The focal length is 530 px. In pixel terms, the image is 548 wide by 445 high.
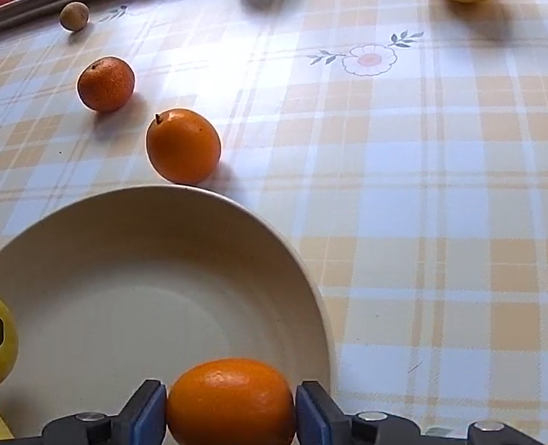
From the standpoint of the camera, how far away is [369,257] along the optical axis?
0.712 ft

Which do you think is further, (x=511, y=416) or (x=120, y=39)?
(x=120, y=39)

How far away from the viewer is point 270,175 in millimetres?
259

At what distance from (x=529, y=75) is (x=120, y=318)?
0.240 meters

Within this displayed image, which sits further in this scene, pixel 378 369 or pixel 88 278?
pixel 88 278

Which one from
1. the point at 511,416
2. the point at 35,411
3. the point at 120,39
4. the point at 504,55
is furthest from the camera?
the point at 120,39

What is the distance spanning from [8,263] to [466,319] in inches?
8.27

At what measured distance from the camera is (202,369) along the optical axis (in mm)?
132

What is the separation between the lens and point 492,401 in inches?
6.63

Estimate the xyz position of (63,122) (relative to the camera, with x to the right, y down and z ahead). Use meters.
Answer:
(-0.143, -0.071, 0.343)

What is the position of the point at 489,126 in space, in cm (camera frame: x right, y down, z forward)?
(10.5, -4.7, 24.1)

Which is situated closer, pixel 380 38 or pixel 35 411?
pixel 35 411

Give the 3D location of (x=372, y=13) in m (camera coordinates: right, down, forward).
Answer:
(0.065, -0.135, 0.321)

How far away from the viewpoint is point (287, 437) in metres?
0.127

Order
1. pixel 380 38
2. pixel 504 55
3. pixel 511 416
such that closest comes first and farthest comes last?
pixel 511 416 → pixel 504 55 → pixel 380 38

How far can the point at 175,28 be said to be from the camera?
377 millimetres

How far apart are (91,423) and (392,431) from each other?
0.184 feet

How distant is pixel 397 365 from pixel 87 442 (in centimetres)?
13.1

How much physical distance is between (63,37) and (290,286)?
361 mm

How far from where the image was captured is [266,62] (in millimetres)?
317

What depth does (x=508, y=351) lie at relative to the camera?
0.581ft

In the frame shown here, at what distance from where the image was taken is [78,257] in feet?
0.808

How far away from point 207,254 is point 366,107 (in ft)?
0.376
